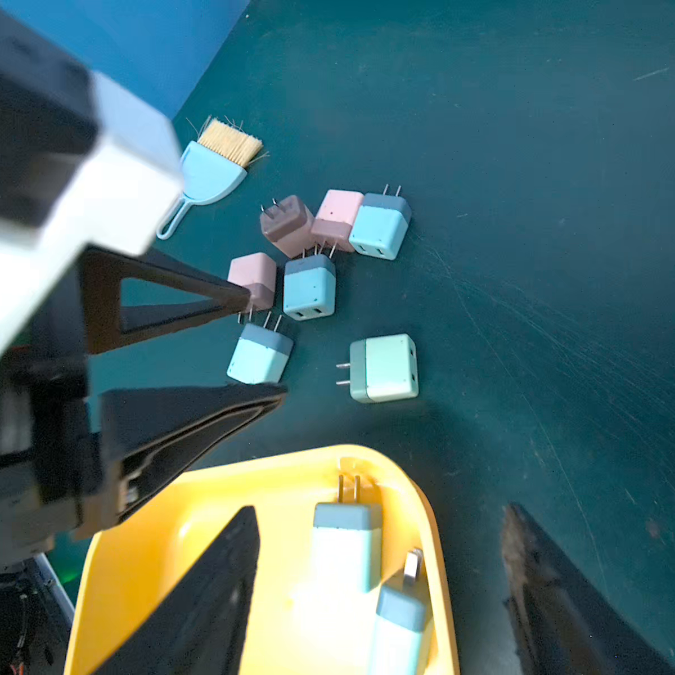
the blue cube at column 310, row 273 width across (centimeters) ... 4.5
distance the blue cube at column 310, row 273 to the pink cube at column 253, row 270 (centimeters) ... 6.3
